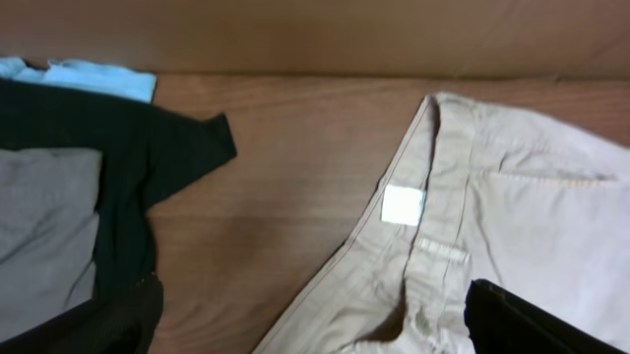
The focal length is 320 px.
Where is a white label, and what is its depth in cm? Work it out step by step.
Pixel: (404, 198)
Edges: (383, 202), (422, 208)
Apparent span = √((422 - 383)² + (208 - 202)²) = 39 px
Real span ≈ 4.3 cm
Depth = focal length × real span / apparent span = 320 × 4.3 / 39 = 35.3 cm
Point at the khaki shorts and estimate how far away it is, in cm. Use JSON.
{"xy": [524, 227], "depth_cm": 34.6}
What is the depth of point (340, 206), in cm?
34.9
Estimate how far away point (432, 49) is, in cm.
32.8
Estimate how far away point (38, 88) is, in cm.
33.6
